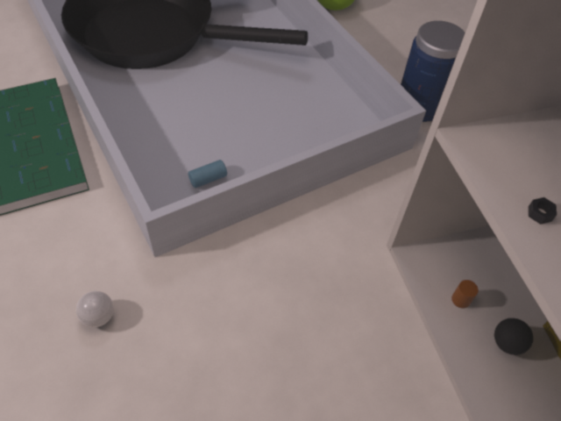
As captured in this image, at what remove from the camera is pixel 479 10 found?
422mm

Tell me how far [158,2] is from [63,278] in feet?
1.828

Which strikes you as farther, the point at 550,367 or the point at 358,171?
the point at 358,171

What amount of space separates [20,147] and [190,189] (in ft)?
0.785

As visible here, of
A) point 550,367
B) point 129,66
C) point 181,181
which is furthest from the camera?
point 129,66

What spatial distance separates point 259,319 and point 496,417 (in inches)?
10.70

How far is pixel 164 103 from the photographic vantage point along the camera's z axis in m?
0.833

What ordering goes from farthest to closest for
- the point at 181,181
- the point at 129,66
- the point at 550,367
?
the point at 129,66, the point at 181,181, the point at 550,367

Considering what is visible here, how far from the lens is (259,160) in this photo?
0.774 metres

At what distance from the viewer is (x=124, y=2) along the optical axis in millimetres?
974

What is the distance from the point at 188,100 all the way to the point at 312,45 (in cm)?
24.1

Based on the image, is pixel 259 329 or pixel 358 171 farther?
pixel 358 171

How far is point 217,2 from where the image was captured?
0.993 meters

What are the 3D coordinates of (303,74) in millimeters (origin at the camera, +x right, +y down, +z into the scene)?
(37, -218, 886)

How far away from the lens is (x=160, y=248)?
669 millimetres

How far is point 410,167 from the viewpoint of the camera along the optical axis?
784 millimetres

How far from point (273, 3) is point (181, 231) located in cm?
53.4

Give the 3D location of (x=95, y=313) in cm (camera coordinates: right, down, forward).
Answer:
(-19.9, 11.1, 59.2)

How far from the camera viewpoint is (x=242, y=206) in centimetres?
69.1

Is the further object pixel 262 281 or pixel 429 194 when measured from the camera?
pixel 262 281

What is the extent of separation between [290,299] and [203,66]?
0.434m

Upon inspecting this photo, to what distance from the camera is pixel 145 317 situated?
0.629 m

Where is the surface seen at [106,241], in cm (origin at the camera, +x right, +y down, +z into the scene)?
(-21.7, 3.9, 68.7)
